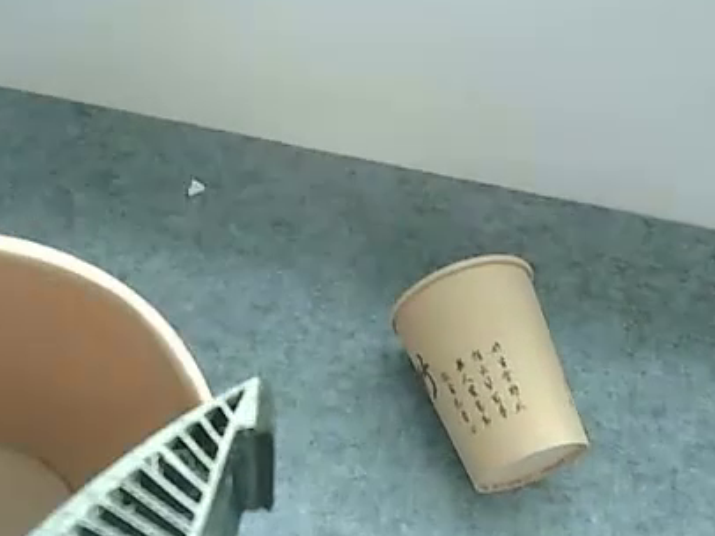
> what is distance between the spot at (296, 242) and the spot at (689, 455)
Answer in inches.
~9.0 in.
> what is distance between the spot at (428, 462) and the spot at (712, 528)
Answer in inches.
~5.1 in.
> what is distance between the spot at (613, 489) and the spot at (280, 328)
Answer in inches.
~7.0 in.
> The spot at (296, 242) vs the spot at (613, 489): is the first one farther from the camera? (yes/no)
Yes.
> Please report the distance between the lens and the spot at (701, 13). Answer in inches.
~16.6 in.
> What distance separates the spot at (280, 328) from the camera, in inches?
~16.6 in.
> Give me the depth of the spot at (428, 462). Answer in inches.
~15.1 in.
